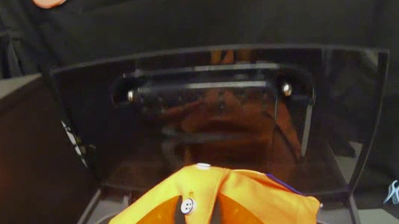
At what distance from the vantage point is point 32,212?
23.3 cm

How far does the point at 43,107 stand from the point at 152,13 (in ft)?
1.571

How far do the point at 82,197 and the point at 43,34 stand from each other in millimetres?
797

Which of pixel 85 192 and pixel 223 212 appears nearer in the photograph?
pixel 223 212

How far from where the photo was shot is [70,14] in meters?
0.685

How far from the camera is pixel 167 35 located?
0.665 metres

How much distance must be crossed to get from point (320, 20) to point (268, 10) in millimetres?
153

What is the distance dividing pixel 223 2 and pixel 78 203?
0.625 metres

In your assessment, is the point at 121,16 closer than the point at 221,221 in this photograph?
No

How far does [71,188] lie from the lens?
31.9 cm

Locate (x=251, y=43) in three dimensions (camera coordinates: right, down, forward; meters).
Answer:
(0.145, -0.218, 0.628)

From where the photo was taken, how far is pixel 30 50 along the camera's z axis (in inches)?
32.59

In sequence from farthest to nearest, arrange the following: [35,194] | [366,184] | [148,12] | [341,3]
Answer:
[366,184], [148,12], [341,3], [35,194]

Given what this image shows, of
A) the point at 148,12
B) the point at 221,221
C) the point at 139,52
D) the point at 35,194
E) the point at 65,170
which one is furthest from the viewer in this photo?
the point at 139,52

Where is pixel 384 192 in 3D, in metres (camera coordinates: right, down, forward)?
(0.879, 0.467, 0.808)

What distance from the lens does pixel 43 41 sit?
787 millimetres

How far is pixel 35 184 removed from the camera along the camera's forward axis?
256 mm

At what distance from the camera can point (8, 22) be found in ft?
2.361

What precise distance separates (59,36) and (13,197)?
0.764m

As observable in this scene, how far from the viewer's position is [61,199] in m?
0.295

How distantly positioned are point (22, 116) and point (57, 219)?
18.2cm

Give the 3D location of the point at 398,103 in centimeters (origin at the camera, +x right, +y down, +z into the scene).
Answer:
(69.4, -1.4, 61.0)

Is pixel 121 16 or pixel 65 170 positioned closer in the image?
pixel 65 170
